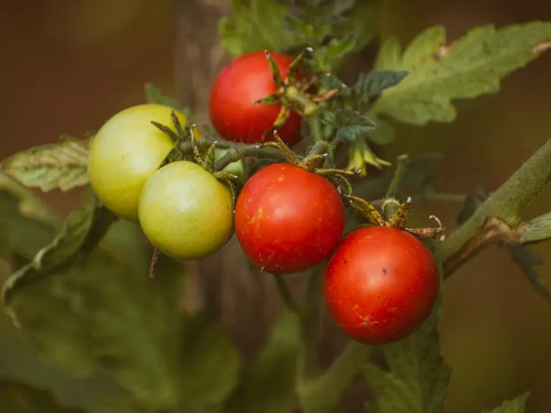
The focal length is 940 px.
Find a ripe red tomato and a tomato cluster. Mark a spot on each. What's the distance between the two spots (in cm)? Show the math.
Ripe red tomato: pixel (380, 284), depth ~ 22.7 cm
Tomato cluster: pixel (262, 206), depth ~ 22.5 cm
Offset across the image ~ 3.4 cm
Depth offset = 22.7 - 22.5 = 0.2 cm
Straight-line distance = sqrt(offset across the image**2 + depth offset**2) = sqrt(3.4**2 + 0.2**2) = 3.4 cm
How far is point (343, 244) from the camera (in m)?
0.237
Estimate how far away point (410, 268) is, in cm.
22.8
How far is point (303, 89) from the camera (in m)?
0.255
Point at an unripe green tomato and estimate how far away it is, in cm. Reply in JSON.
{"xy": [128, 156], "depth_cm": 24.1}
